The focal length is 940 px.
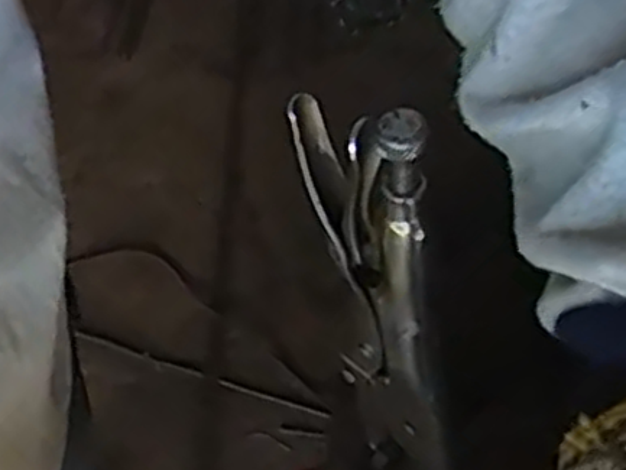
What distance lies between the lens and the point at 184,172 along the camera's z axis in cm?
146.4

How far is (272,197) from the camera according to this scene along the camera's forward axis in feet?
4.531

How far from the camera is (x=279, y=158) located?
1410mm

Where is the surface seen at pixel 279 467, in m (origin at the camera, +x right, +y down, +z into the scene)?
(-0.043, 0.301, 1.219)

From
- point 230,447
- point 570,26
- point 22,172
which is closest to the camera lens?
point 570,26

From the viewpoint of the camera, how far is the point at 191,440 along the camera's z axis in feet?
4.031

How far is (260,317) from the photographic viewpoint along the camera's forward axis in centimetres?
131.6

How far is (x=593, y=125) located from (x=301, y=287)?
1165mm

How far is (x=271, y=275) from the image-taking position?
1337 mm

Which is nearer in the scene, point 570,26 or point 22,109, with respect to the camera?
point 570,26

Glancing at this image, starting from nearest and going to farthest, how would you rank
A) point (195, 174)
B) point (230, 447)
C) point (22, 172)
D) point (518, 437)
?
point (22, 172), point (518, 437), point (230, 447), point (195, 174)

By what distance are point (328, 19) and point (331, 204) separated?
50.98 inches

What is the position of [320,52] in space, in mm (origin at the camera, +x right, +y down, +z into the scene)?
(11, -293, 1522)

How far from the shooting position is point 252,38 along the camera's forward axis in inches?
62.46

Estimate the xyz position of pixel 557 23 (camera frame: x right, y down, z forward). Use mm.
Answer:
(45, -39, 179)

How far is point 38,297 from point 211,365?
100.7cm

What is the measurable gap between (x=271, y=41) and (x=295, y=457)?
0.706 m

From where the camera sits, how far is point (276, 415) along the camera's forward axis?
1241 millimetres

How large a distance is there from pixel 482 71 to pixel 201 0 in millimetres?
1501

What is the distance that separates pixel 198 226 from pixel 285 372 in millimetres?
264

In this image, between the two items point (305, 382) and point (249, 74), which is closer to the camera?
point (305, 382)

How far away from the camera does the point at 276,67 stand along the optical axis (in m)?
1.550

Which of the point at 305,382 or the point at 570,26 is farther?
the point at 305,382
